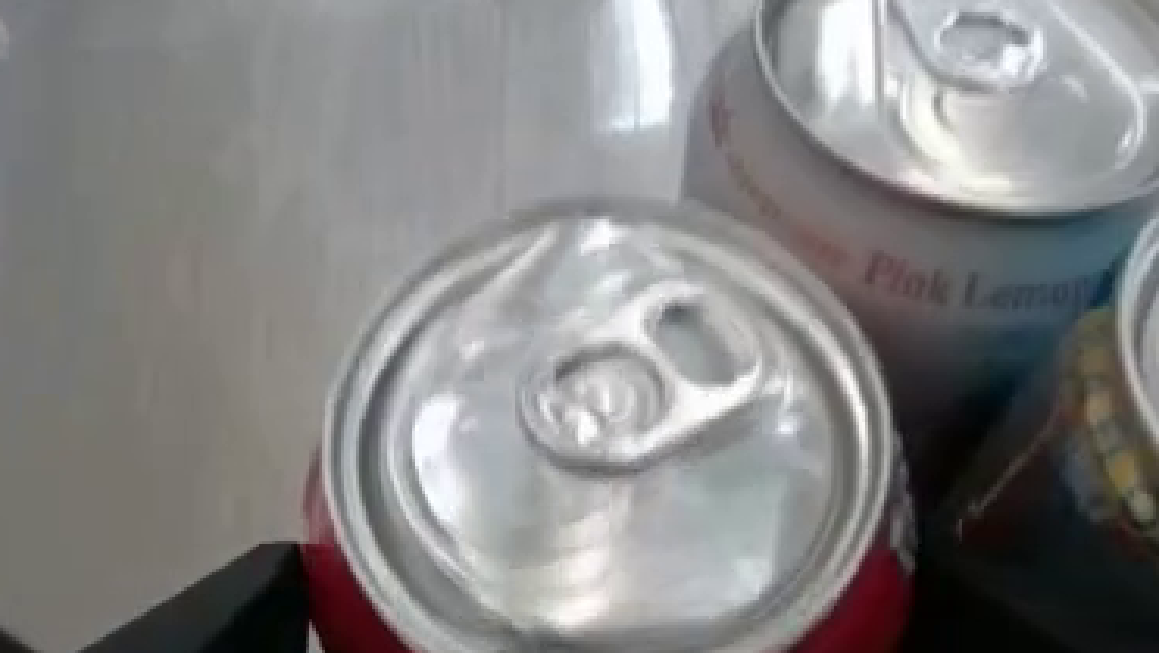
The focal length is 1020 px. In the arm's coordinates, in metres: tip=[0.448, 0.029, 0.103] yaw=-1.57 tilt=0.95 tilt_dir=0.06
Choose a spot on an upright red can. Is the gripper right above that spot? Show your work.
Upright red can: at (601, 545)
Where the gripper would land: (606, 603)
Gap right in the picture ≈ -0.001 m
Gap up in the picture ≈ -0.005 m, ignoring height (the point only appears above the landing spot because of the viewpoint)
Picture right, in the arm's axes = (cos(yaw), sin(yaw)) = (cos(-1.57), sin(-1.57)) = (0.001, -1.000)
Picture up, in the arm's axes = (-sin(yaw), cos(yaw)) = (1.000, 0.001)
Move = gap right × picture right + gap up × picture up = -0.001 × (0.001, -1.000) + (-0.005) × (1.000, 0.001) = (-0.005, 0.001) m
Target = tip + move = (0.448, 0.029) + (-0.005, 0.001) = (0.443, 0.030) m
Length of the move = √((-0.005)² + 0.001²) = 0.005 m
Lined up (within 0.02 m)? 0.005 < 0.02, so yes
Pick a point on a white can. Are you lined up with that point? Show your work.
White can: at (963, 101)
Where the gripper would land: (606, 603)
Gap right in the picture ≈ 0.045 m
Gap up in the picture ≈ 0.054 m
Picture right, in the arm's axes = (cos(yaw), sin(yaw)) = (cos(-1.57), sin(-1.57)) = (0.001, -1.000)
Picture up, in the arm's axes = (-sin(yaw), cos(yaw)) = (1.000, 0.001)
Move = gap right × picture right + gap up × picture up = 0.045 × (0.001, -1.000) + 0.054 × (1.000, 0.001) = (0.054, -0.045) m
Target = tip + move = (0.448, 0.029) + (0.054, -0.045) = (0.502, -0.016) m
Length of the move = √(0.054² + (-0.045)²) = 0.070 m
Lined up (within 0.02 m)? 0.070 ≥ 0.02, so no
